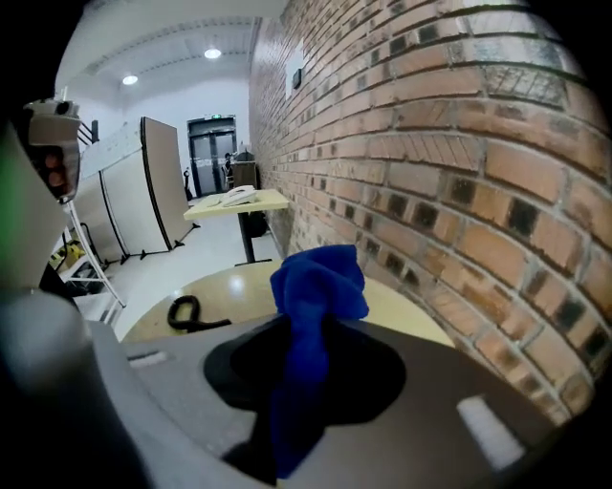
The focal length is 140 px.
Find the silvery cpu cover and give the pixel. no silvery cpu cover in view
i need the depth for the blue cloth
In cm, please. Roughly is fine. 11
